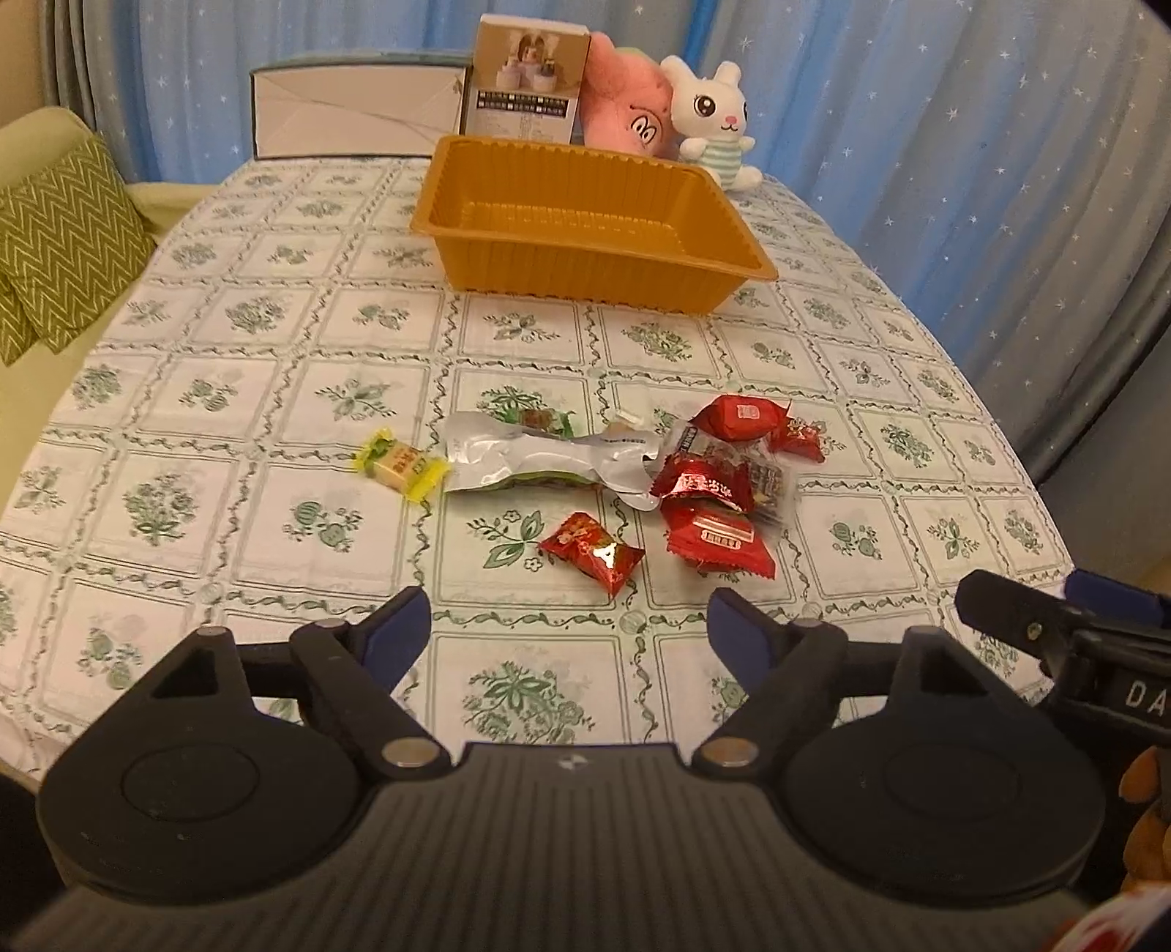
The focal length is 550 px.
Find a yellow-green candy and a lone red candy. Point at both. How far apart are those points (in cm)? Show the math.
Yellow-green candy: pixel (401, 466), depth ≈ 27.1 cm
Lone red candy: pixel (591, 553), depth ≈ 25.0 cm
Gap across the image ≈ 10.4 cm
Depth gap = 27.1 − 25.0 = 2.1 cm
Distance = √(gap across the image² + depth gap²) = √(10.4² + 2.1²) = 10.6 cm
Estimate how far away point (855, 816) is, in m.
0.04
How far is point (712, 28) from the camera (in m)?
0.63
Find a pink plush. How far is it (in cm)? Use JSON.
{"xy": [630, 103], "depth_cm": 58.1}
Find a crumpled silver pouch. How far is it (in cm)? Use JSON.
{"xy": [546, 462], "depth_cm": 27.7}
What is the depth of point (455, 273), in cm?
38.0
